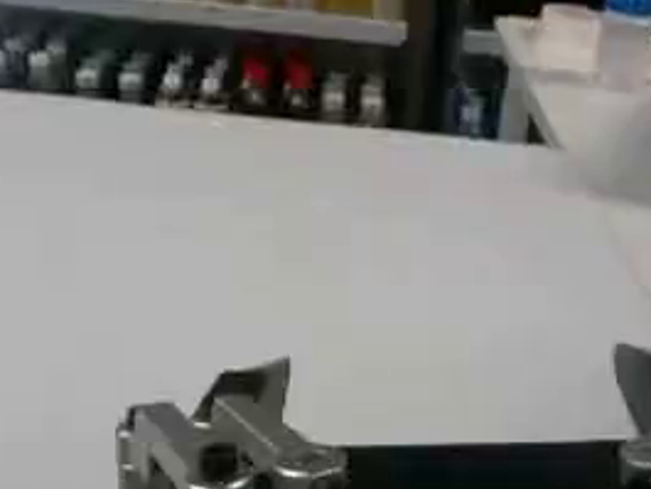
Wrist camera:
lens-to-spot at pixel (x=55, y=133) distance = 67 centimeters.
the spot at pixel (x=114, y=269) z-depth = 49 centimeters.
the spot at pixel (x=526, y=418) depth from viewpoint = 39 centimeters.
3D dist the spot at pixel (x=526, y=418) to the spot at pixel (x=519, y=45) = 80 centimeters.
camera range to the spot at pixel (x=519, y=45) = 109 centimeters.
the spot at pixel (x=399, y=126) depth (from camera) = 146 centimeters.
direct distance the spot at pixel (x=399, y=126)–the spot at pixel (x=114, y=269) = 102 centimeters.
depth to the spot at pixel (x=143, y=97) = 149 centimeters.
